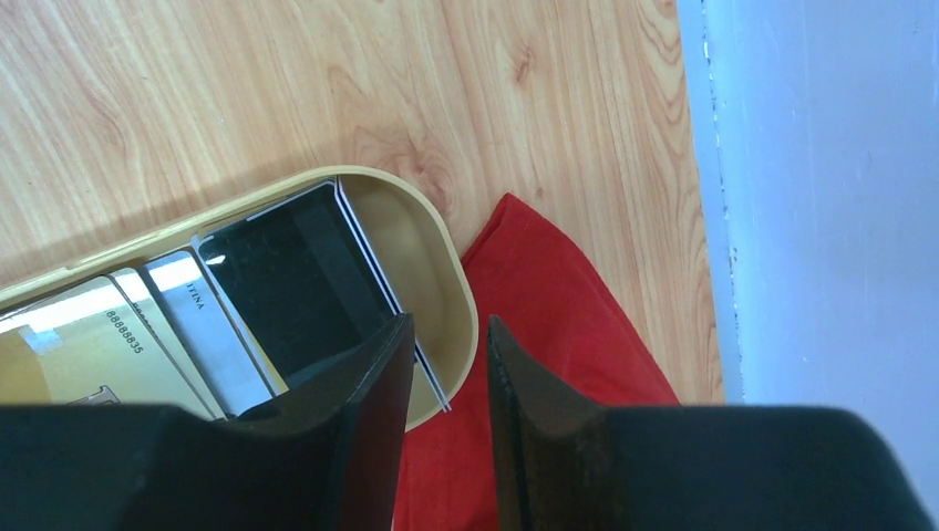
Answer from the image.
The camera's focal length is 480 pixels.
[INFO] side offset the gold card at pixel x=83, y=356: 5 in to the left.
